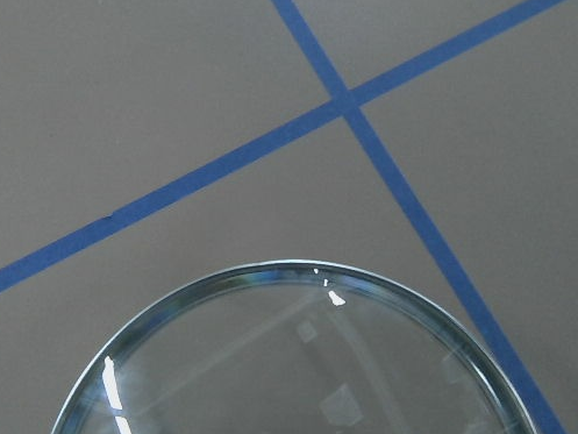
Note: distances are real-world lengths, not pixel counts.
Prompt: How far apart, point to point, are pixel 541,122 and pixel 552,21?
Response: 6.1 cm.

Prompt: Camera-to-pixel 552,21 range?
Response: 30.4 cm.

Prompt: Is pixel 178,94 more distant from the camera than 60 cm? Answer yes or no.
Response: No.

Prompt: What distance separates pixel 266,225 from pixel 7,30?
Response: 17.1 cm.

